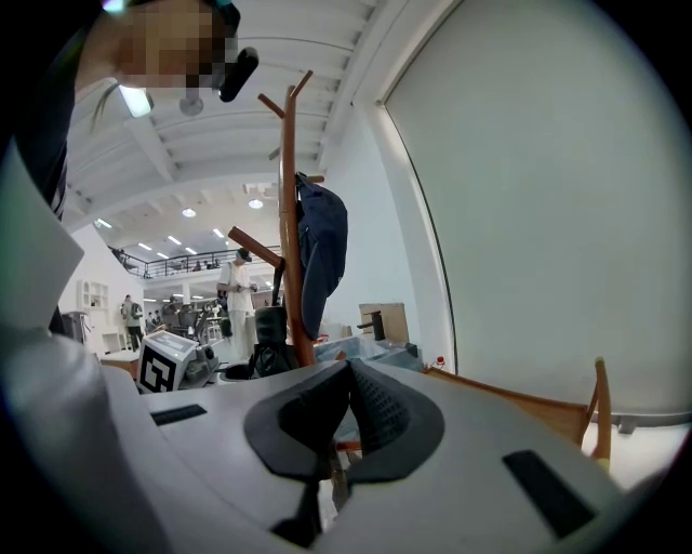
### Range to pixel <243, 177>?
about 1.797m

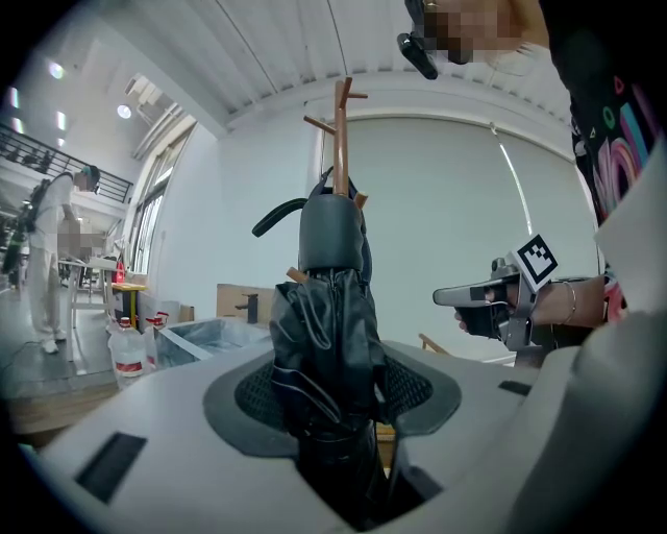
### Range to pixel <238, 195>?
about 1.175m

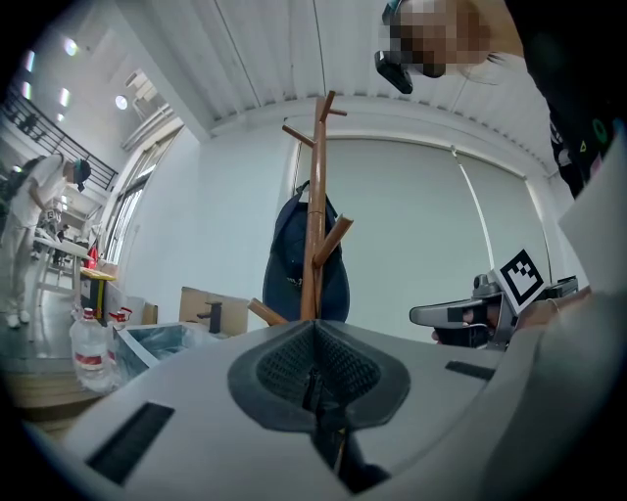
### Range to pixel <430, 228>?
about 1.031m

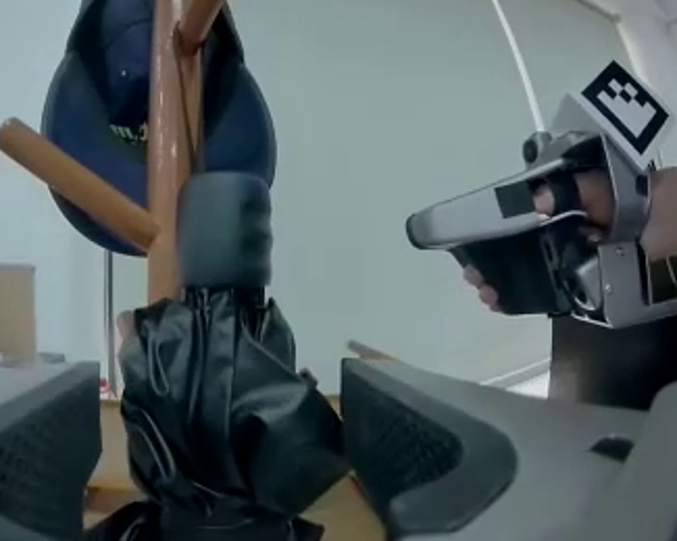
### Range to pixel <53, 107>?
about 0.109m

